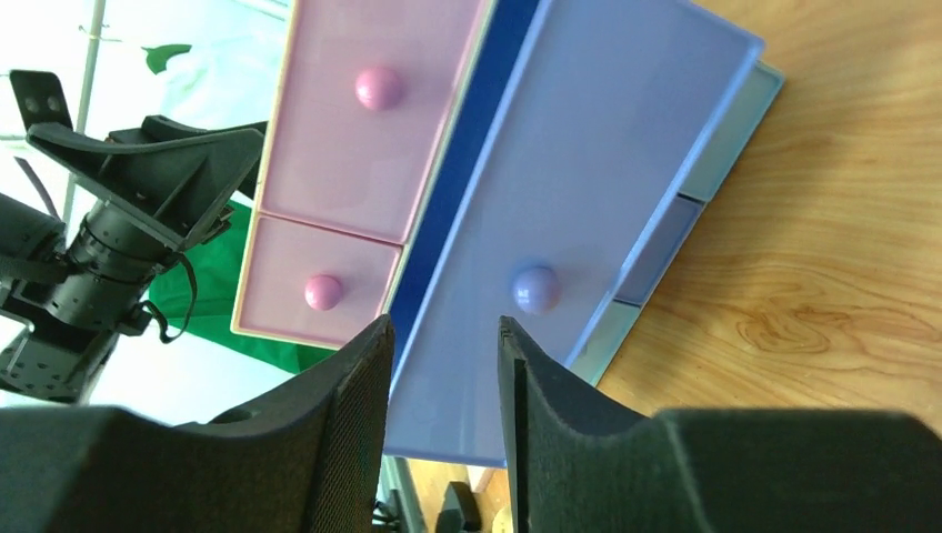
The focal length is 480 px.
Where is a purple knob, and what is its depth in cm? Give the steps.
Pixel: (538, 289)
Edge pixels: (527, 270), (547, 311)
Span in pixels = √((547 - 527)² + (311 - 270)²) = 46 px
Actual span ≈ 1.8 cm
Depth = focal length × actual span / span in pixels = 480 × 1.8 / 46 = 18.8 cm
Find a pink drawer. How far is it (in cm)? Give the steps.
Pixel: (378, 54)
Edge pixels: (283, 86), (446, 123)
Span in pixels = √((446 - 283)² + (123 - 86)²) = 167 px
Actual span ≈ 7.8 cm
Depth = focal length × actual span / span in pixels = 480 × 7.8 / 167 = 22.4 cm
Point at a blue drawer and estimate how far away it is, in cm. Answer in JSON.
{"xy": [607, 122], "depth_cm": 16.7}
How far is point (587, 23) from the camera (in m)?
0.150
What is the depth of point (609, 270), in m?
0.199
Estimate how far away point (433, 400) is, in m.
0.223
